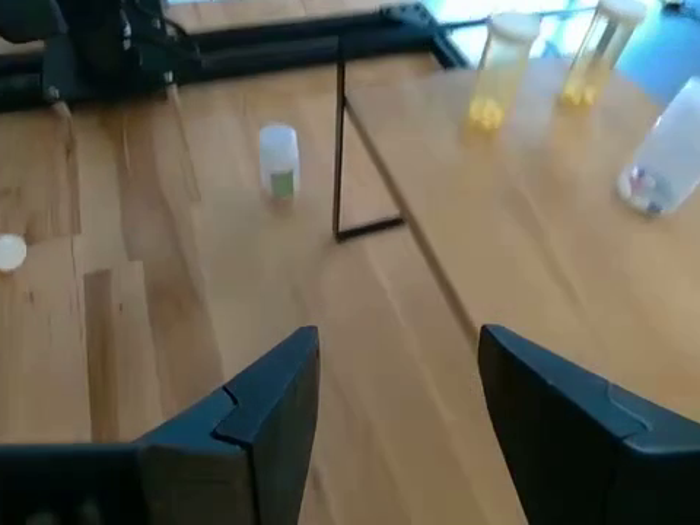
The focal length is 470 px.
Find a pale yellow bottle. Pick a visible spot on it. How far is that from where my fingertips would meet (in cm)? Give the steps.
Where the fingertips would meet: pixel (408, 342), depth: about 10.9 cm
Pale yellow bottle: pixel (620, 29), depth: about 25.7 cm
Forward = object depth - fingertip depth = 25.7 - 10.9 = 14.8 cm
Right of the fingertips: about 13.1 cm
Down from the fingertips: about -14.6 cm
Distance = sqrt(forward^2 + right^2 + down^2) = sqrt(14.8^2 + 13.1^2 + (-14.6)^2) = 24.6 cm
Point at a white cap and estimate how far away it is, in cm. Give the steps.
Position in the image: (8, 250)
Edges: (7, 235), (7, 271)
Size in the image = 271 - 235 = 36 px
Physical size: about 2.8 cm
Depth = focal length * physical size / size in the image = 470 * 2.8 / 36 = 36.6 cm
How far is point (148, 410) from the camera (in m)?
0.312
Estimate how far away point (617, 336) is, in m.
0.209
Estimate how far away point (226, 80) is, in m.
0.519
